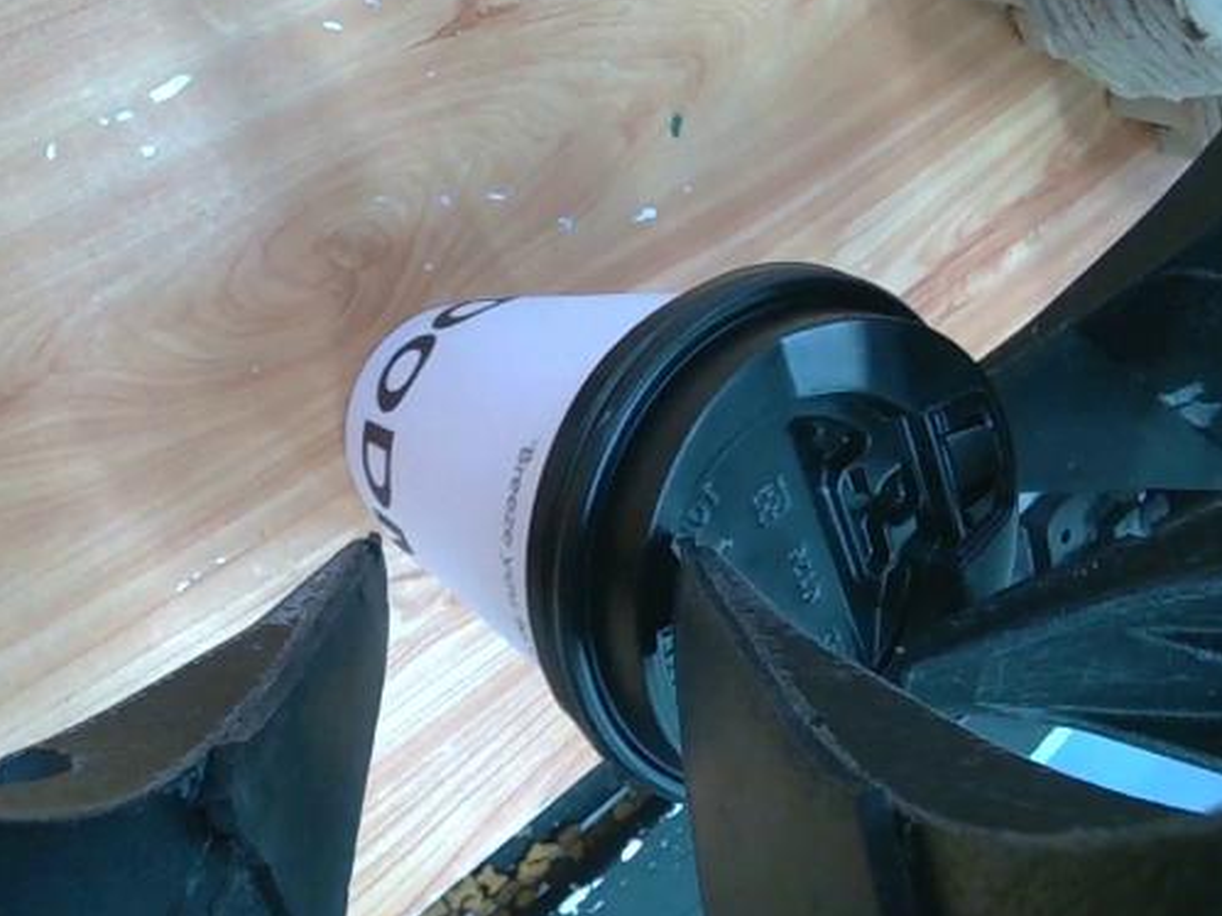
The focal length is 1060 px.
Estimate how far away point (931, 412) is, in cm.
16.6
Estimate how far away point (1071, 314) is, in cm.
18.3
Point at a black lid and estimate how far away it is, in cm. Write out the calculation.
Location: (782, 432)
Endpoints: (535, 642), (965, 355)
Span in pixels = √((965 - 535)² + (642 - 355)²) = 517 px
Physical span ≈ 8.0 cm
Distance from the camera = focal length · physical span / span in pixels = 1060 · 8.0 / 517 = 16.4 cm
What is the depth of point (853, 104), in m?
0.319
